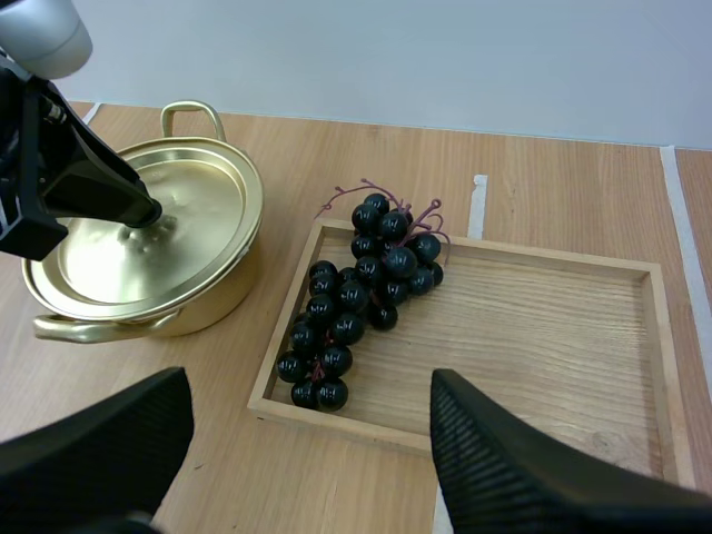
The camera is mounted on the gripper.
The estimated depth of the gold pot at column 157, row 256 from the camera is 11.3 in.
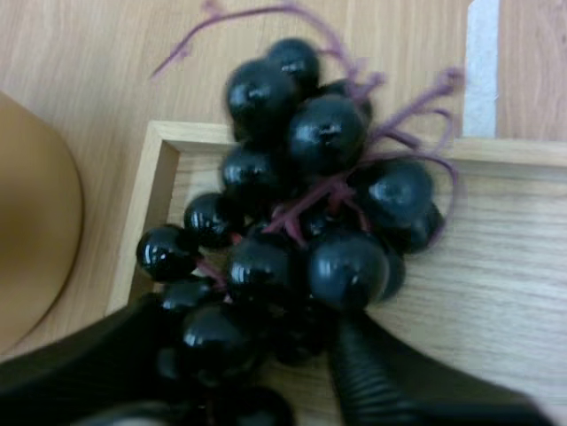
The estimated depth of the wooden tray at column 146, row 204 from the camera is 5.2 in.
